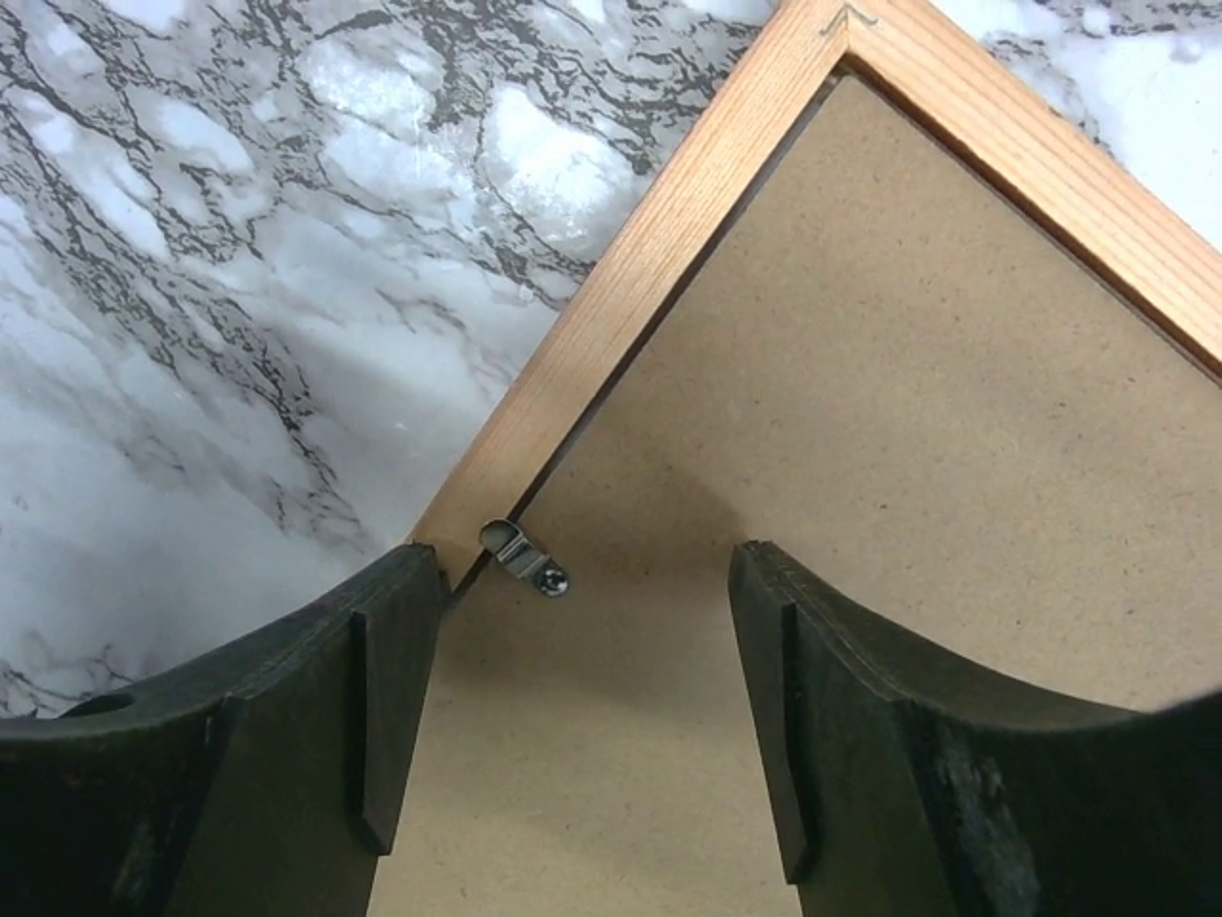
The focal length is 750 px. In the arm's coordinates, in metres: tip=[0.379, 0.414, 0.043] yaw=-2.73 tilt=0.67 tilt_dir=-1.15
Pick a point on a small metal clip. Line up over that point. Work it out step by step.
Small metal clip: pixel (520, 554)
Spot straight below the gripper: (587, 545)
Error right in the image ≈ -0.014 m
Error up in the image ≈ 0.000 m
Image right, in the arm's axes = (cos(yaw), sin(yaw)) = (cos(-2.73), sin(-2.73)) = (-0.916, -0.400)
Image up, in the arm's axes = (-sin(yaw), cos(yaw)) = (0.400, -0.916)
Move = error right · image right + error up · image up = -0.014 · (-0.916, -0.400) + 0.000 · (0.400, -0.916) = (0.013, 0.006) m
New position = tip + move = (0.379, 0.414) + (0.013, 0.006) = (0.392, 0.420) m
Distance to move = √(0.013² + 0.006²) = 0.014 m
Lined up before the move (within 0.02 m)? 0.014 < 0.02, so yes
